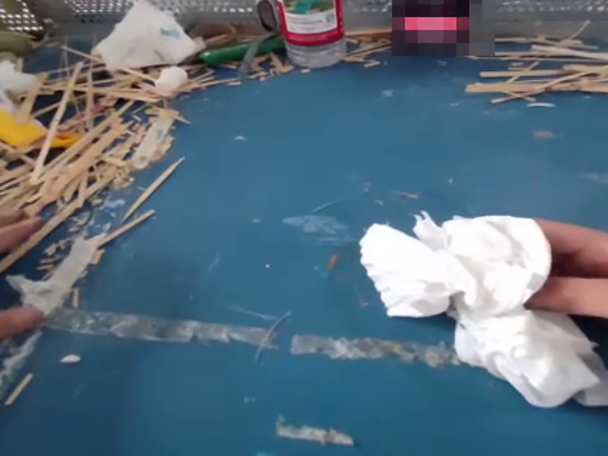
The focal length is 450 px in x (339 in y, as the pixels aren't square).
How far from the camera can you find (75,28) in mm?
535

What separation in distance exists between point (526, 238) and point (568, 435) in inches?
4.79

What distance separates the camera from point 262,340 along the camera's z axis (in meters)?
0.27

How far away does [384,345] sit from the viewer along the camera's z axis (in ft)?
0.86

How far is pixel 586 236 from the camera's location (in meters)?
0.22

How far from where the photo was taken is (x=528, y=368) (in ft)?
0.71

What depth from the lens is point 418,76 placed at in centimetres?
42.6

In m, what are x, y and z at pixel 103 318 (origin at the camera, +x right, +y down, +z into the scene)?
(-0.120, 0.069, 0.291)

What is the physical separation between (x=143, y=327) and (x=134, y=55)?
39.5cm

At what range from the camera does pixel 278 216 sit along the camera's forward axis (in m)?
0.33

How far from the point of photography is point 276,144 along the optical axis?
377mm

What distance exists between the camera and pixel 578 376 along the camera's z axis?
21.3cm

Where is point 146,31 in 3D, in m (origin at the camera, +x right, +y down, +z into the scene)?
(-0.177, -0.295, 0.481)

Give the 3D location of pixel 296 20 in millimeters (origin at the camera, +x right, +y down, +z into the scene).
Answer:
(-6, -259, 393)
